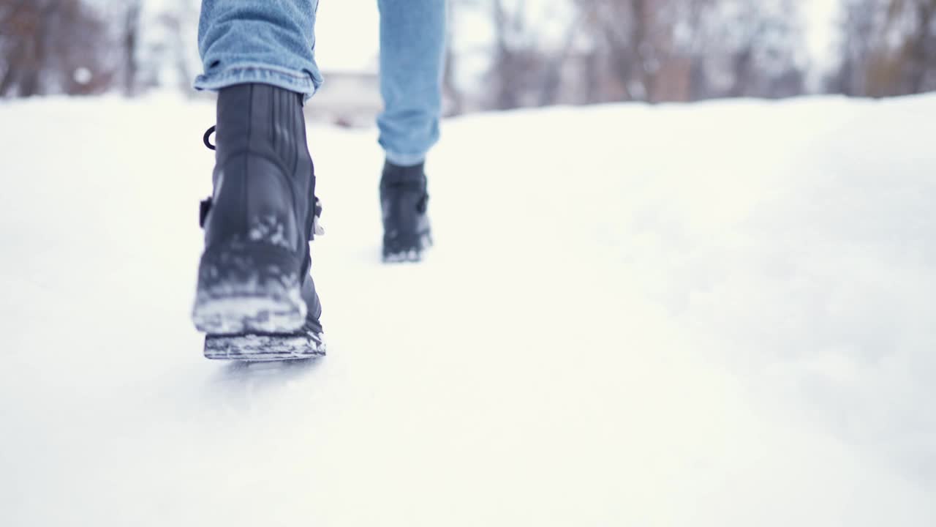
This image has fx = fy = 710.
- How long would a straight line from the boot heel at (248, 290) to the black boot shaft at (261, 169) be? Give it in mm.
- 100 mm
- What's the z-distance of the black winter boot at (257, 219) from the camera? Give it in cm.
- 50.8 cm
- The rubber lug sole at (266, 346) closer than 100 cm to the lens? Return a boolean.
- true
